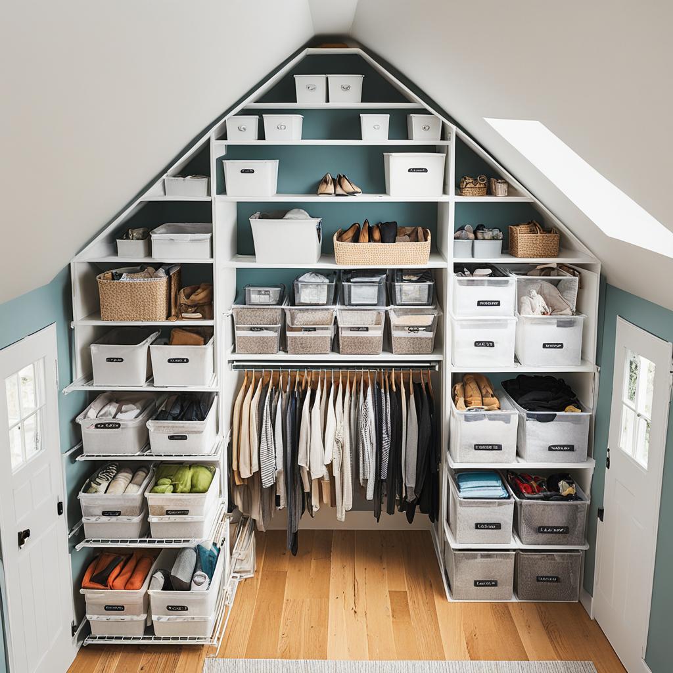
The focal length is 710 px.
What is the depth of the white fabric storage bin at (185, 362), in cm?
375.2
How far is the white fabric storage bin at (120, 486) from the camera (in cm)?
363.7
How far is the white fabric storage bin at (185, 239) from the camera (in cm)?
375.0
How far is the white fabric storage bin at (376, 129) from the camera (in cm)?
379.3
